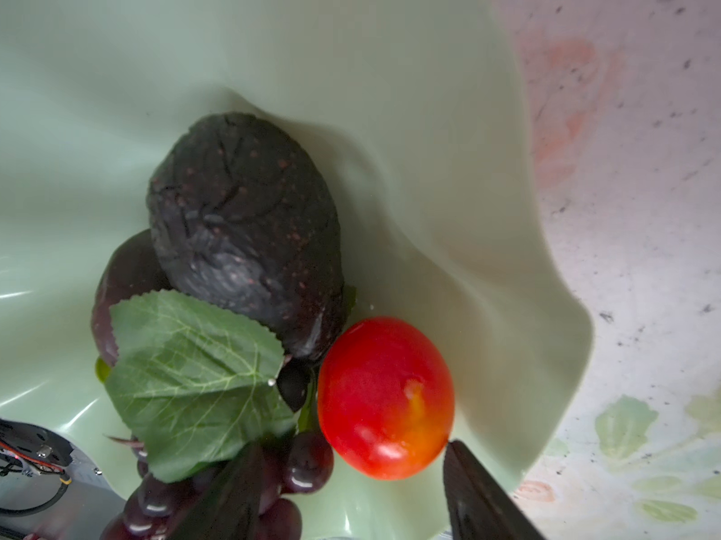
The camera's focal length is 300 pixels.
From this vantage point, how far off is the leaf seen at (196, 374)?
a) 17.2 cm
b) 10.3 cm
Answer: b) 10.3 cm
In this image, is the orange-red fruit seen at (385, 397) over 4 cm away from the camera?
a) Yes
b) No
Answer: a) Yes
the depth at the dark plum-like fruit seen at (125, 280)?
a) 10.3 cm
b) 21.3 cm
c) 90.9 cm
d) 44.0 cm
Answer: a) 10.3 cm
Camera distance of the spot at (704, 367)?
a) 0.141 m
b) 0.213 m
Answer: a) 0.141 m
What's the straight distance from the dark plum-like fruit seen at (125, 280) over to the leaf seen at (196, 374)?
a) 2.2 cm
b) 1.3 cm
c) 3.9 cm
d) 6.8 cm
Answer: c) 3.9 cm
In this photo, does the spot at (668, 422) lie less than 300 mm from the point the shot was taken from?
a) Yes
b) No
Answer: a) Yes
